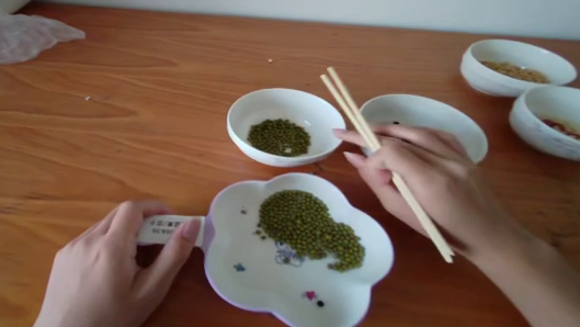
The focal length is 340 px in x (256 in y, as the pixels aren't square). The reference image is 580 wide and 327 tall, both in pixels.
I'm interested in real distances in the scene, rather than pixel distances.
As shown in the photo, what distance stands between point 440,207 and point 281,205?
12.8 cm

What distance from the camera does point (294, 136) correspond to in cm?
39.4

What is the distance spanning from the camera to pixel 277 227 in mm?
333

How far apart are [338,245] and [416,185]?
101 mm

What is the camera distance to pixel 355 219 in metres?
0.330

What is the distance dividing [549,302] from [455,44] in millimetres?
465

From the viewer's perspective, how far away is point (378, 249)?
12.70 inches

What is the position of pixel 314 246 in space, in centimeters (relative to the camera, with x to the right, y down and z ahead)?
(1.6, 8.8, 33.3)

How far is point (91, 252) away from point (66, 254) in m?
0.030

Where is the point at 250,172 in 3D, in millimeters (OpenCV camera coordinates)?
(-43, 12, 372)

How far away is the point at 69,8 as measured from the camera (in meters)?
0.475

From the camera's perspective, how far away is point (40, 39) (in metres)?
0.391

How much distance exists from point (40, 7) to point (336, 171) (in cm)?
61.2

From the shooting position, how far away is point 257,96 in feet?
1.168

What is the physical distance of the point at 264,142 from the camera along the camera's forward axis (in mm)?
382

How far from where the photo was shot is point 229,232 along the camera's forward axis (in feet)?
1.058

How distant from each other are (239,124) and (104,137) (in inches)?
6.05

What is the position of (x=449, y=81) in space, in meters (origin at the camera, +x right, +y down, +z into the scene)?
(0.220, -0.157, 0.516)
